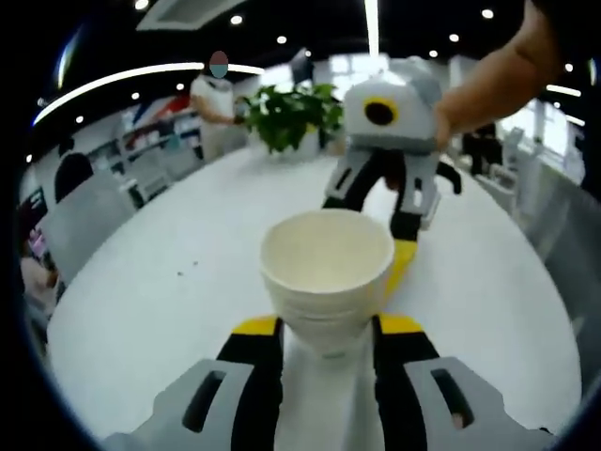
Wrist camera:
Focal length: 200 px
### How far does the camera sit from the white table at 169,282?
24 centimetres

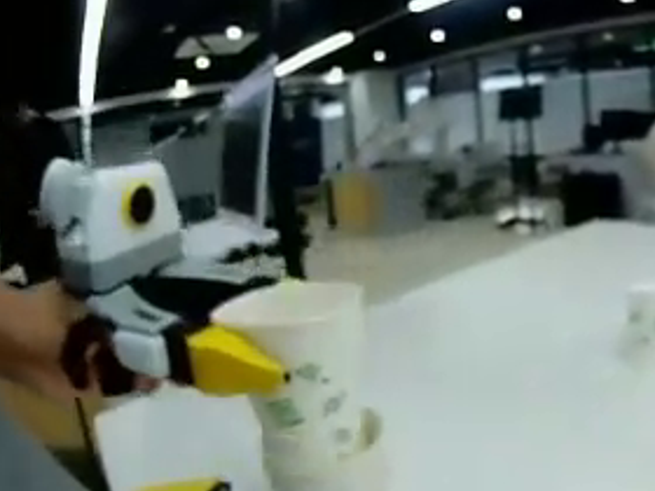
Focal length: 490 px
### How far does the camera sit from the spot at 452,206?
585 centimetres

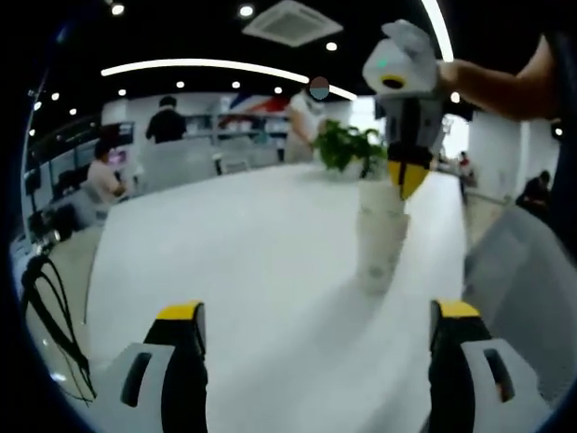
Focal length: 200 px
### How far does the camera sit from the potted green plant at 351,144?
81 centimetres

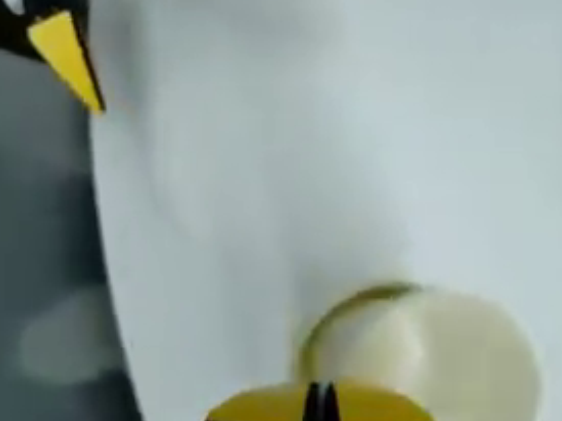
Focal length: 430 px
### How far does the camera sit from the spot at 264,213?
27 centimetres

